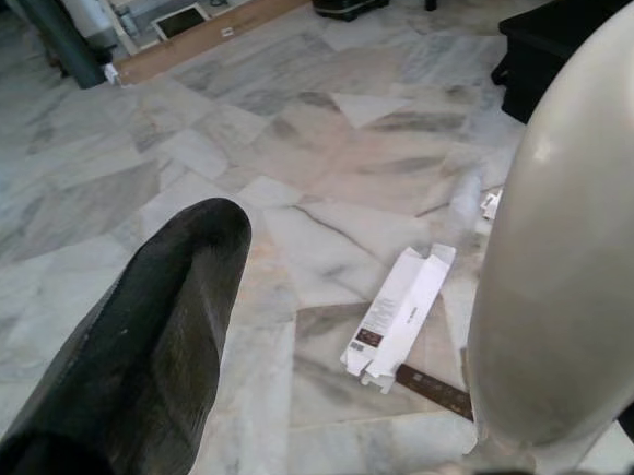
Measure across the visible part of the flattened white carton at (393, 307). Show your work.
Physical size ≈ 10.7 cm
Opposite edges: (375, 298), (424, 324)
Size in pixels = sqrt((424 - 375)^2 + (324 - 298)^2) = 55 px
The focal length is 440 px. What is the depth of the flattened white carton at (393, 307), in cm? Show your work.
Depth = focal length * physical size / size in pixels = 440 * 10.7 / 55 = 85.6 cm
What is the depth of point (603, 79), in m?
0.06
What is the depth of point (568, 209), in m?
0.06
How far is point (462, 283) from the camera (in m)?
0.92
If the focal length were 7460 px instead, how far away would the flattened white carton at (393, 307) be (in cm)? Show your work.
Depth = focal length * physical size / size in pixels = 7460 * 10.7 / 55 = 1451.3 cm
